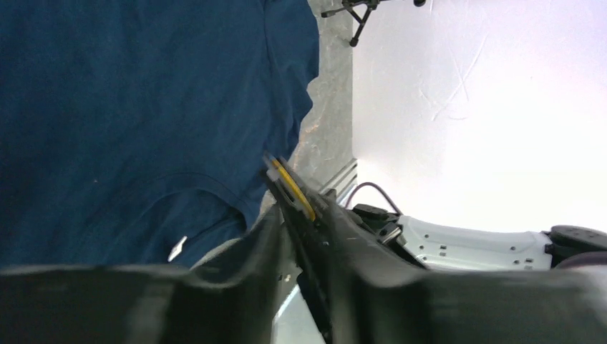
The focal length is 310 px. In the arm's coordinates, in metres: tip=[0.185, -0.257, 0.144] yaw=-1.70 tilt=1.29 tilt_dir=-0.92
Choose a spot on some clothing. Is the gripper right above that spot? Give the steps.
Clothing: at (152, 87)
Spot straight below the gripper: (117, 192)
Error right in the picture ≈ 0.031 m
Error up in the picture ≈ 0.069 m
Picture right, in the arm's axes = (cos(yaw), sin(yaw)) = (cos(-1.70), sin(-1.70)) = (-0.129, -0.992)
Picture up, in the arm's axes = (-sin(yaw), cos(yaw)) = (0.992, -0.129)
Move = error right × picture right + error up × picture up = 0.031 × (-0.129, -0.992) + 0.069 × (0.992, -0.129) = (0.064, -0.040) m
Target = tip + move = (0.185, -0.257) + (0.064, -0.040) = (0.249, -0.297) m
Distance to move = √(0.064² + (-0.040)²) = 0.075 m
Lined up (within 0.02 m)? 0.075 ≥ 0.02, so no
